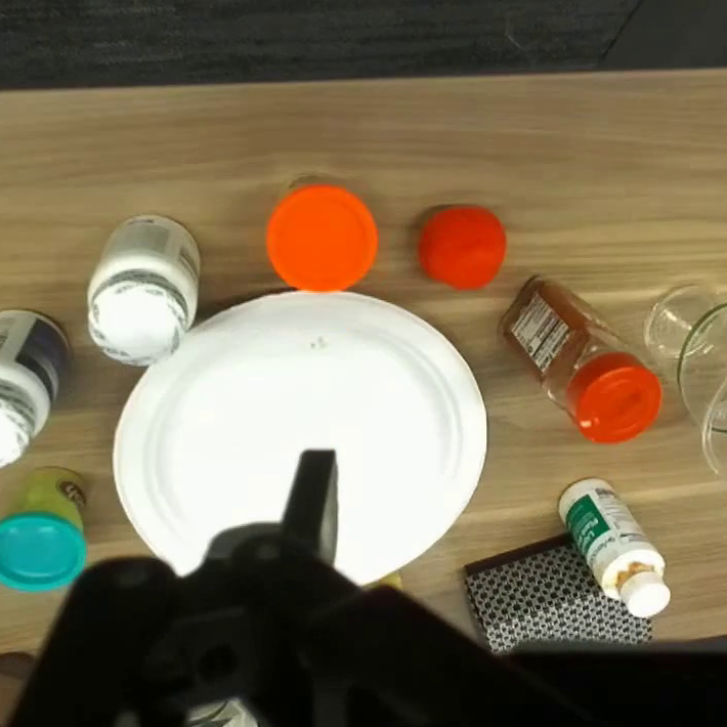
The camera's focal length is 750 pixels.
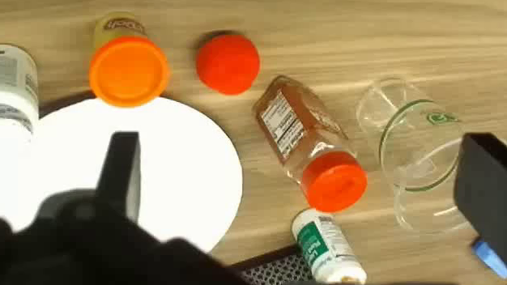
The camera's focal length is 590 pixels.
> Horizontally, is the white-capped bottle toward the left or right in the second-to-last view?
Left
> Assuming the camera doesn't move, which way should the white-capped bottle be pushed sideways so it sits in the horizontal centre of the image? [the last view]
Right
